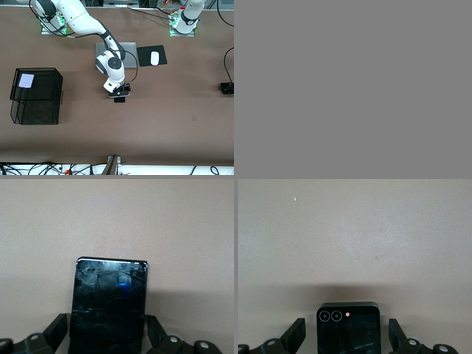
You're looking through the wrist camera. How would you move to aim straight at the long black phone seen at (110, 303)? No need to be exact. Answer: Right by 0 in; up by 1 in.
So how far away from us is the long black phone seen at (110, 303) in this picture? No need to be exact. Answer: 5 in.
